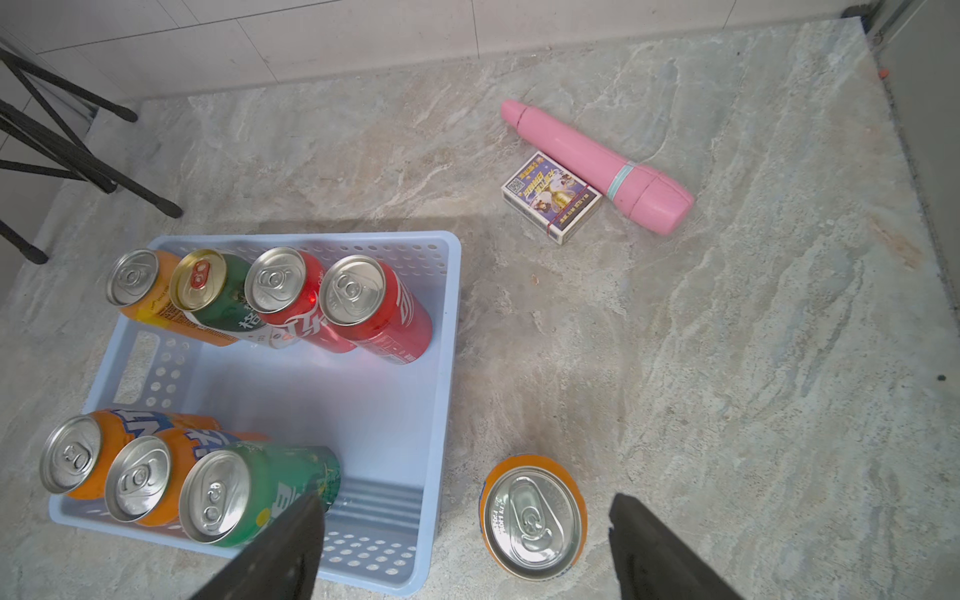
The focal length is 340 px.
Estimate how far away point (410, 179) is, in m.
0.423
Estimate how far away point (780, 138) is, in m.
0.348
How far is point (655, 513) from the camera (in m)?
0.275
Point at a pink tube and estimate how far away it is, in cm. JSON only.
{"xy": [648, 196], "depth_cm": 31.3}
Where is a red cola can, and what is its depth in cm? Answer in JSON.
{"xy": [281, 286], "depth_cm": 27.2}
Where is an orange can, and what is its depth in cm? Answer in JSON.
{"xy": [85, 444], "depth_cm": 26.3}
